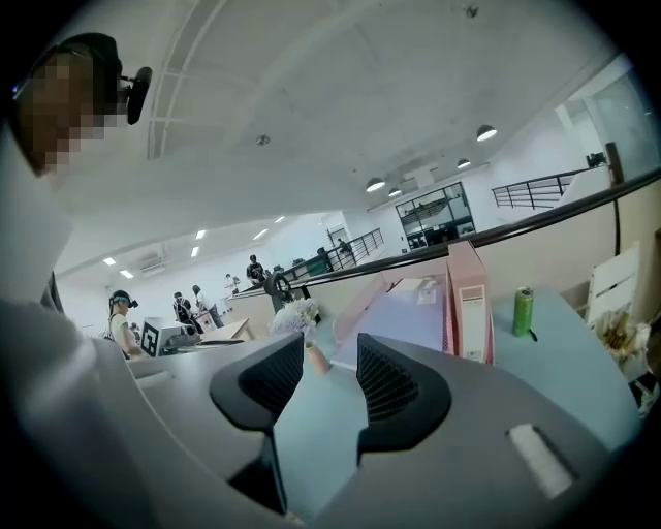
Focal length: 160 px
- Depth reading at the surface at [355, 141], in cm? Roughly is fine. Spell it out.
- Three hundred thirty-eight centimetres.
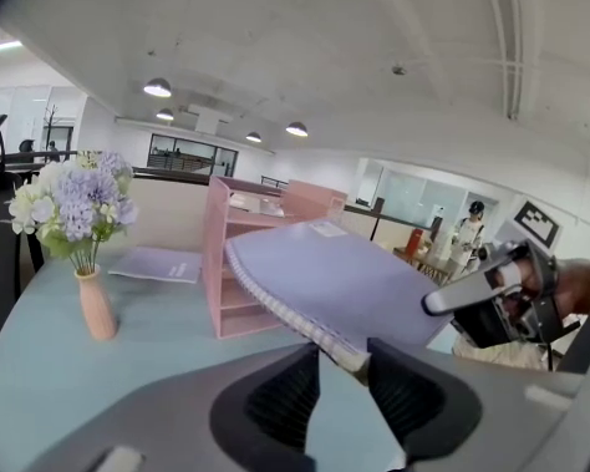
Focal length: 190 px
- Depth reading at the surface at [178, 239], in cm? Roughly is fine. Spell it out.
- Sixty-six centimetres.
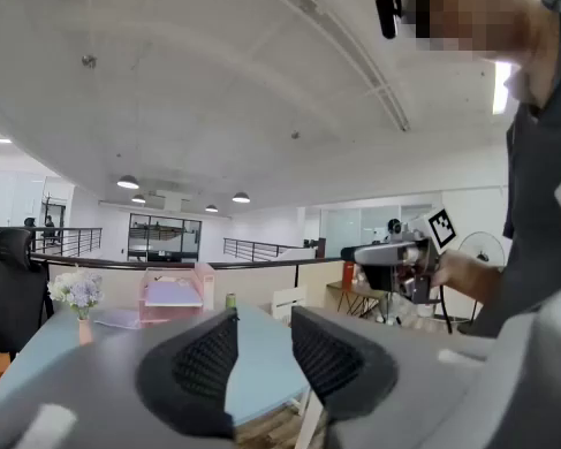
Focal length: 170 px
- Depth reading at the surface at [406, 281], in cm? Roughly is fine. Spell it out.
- Twenty-six centimetres.
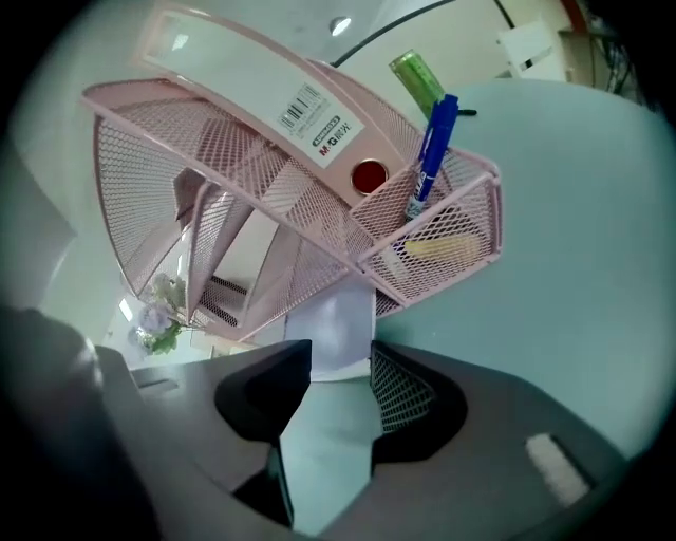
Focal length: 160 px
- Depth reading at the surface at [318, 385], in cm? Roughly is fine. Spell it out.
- Seventeen centimetres.
